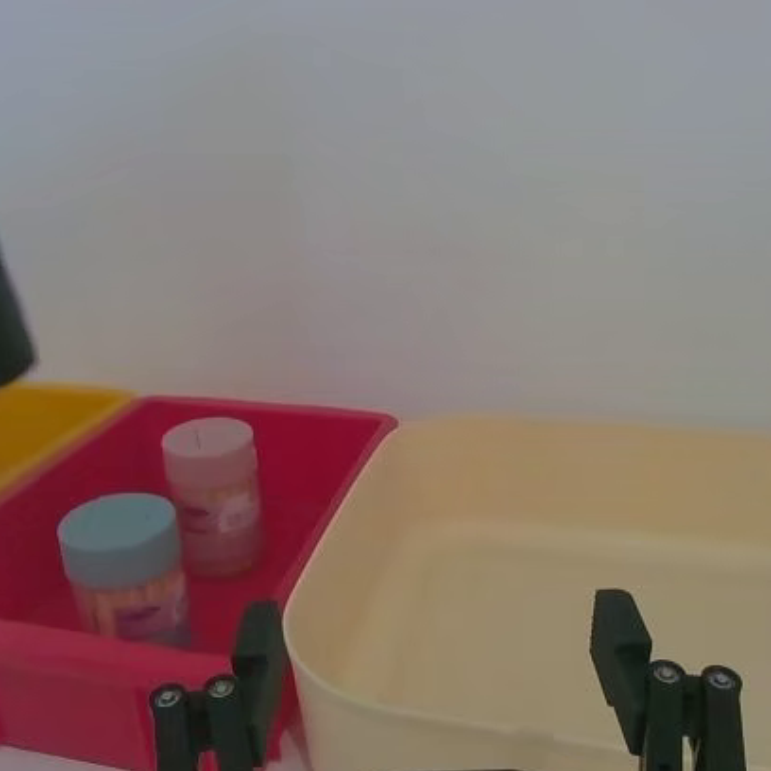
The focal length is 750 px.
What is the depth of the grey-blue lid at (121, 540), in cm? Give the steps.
Actual size ≈ 4.8 cm
Edges: (60, 551), (176, 531)
Size in the image = √((176 - 60)² + (551 - 531)²) = 118 px
Depth = focal length · actual size / size in the image = 750 · 4.8 / 118 = 30.5 cm
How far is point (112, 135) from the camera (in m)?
0.518
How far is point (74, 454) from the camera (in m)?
0.430
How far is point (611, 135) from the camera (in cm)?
43.4
